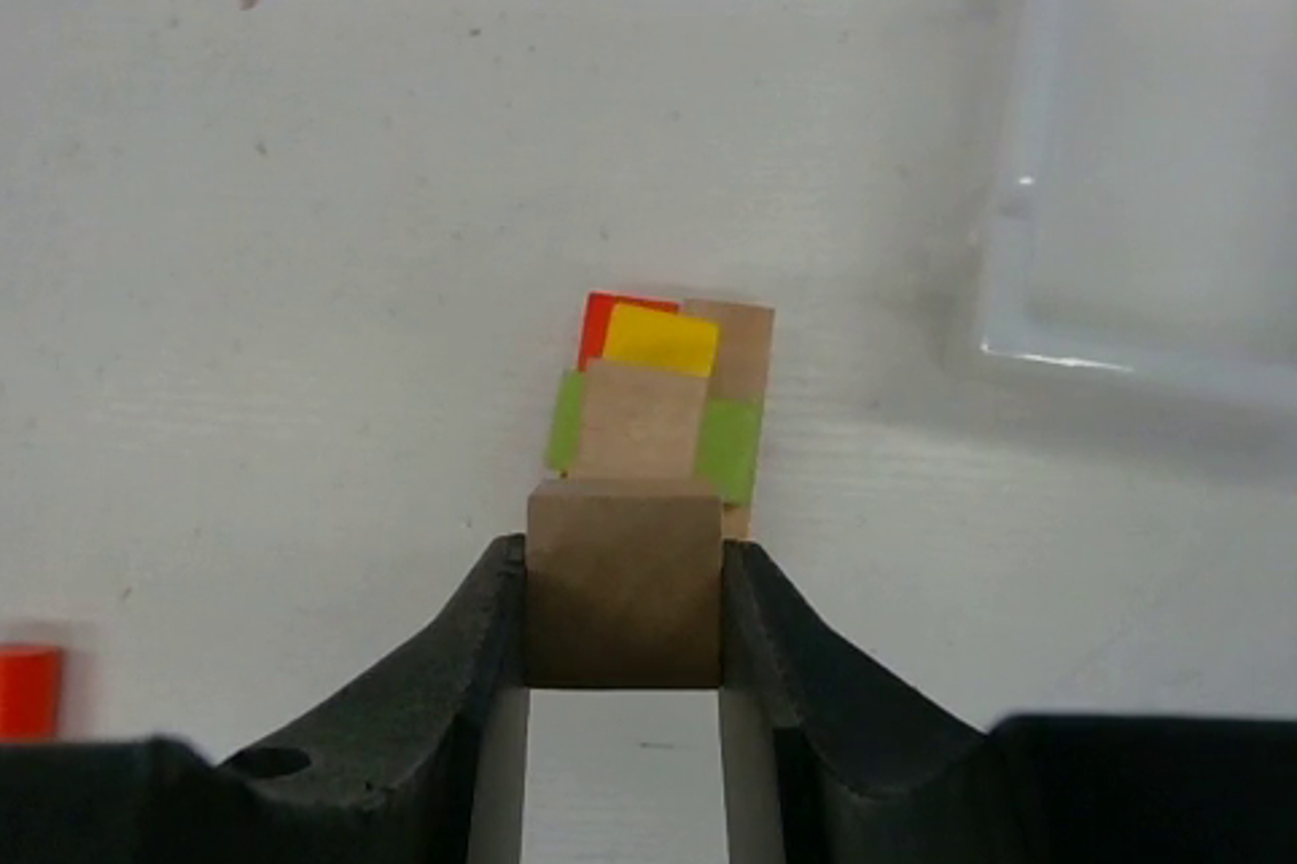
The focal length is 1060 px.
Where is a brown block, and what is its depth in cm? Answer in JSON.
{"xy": [625, 553], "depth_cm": 13.4}
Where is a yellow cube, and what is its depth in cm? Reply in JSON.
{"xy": [649, 337], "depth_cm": 23.6}
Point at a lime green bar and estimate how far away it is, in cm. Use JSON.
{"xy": [733, 423], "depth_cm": 25.8}
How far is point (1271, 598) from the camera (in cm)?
29.4
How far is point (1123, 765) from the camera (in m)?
0.034
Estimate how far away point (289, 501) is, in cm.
30.8
